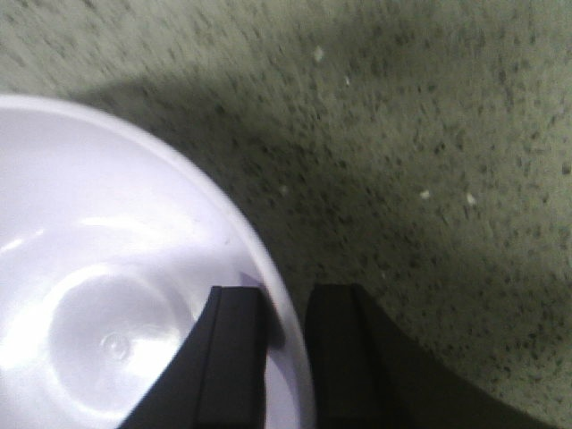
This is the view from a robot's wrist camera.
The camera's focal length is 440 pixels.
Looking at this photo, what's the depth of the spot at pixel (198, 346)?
~8 cm

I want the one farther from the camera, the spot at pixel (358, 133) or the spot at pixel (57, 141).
the spot at pixel (358, 133)

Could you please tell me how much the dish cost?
I'm sorry, but I can't tell its price from the photo.

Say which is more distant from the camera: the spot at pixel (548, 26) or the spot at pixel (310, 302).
the spot at pixel (548, 26)

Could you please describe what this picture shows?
A close-up, slightly blurry view shows part of a smooth white, round dish on a dark, speckled surface, with dark gripper fingers at the bottom edge.

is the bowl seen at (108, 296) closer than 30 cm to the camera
yes

